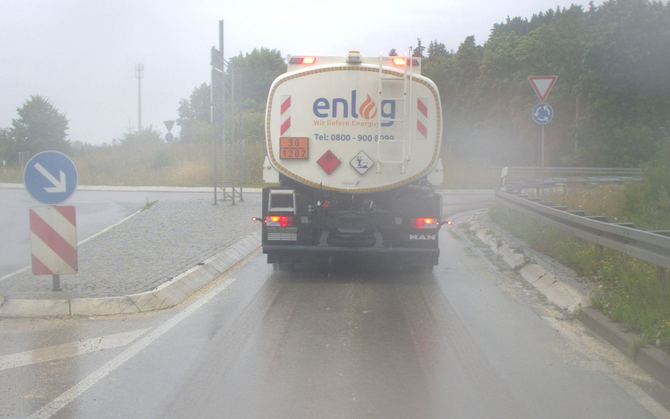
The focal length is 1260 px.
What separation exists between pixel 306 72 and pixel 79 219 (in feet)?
13.8

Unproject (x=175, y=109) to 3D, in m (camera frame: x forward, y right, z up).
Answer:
(13.92, -1.75, 1.09)

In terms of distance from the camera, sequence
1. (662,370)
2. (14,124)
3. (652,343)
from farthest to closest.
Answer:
(14,124) → (652,343) → (662,370)

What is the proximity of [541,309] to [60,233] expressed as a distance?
5.48 meters

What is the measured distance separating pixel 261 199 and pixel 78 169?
3602 millimetres

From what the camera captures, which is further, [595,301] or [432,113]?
[432,113]

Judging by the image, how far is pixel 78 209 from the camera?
13815 mm

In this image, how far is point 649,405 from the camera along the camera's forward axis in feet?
28.3

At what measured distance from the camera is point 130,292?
45.4 feet

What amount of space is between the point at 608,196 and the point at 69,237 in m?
26.4

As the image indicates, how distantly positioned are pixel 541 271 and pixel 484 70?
3.38 meters

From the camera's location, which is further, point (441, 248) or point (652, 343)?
point (441, 248)

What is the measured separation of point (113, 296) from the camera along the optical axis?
13.8 meters

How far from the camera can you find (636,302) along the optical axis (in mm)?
12371

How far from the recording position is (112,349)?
1369 centimetres

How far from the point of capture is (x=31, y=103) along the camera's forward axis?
13.7 m

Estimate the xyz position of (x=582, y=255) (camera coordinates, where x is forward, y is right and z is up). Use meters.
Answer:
(19.18, 3.76, -0.69)

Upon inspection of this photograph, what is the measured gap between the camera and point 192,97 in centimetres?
1388

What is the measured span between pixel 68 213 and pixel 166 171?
1179mm

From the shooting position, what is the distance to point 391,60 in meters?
16.8

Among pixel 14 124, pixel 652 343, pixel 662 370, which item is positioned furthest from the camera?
pixel 14 124

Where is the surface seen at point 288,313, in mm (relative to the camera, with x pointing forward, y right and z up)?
(16853, -624, -1378)
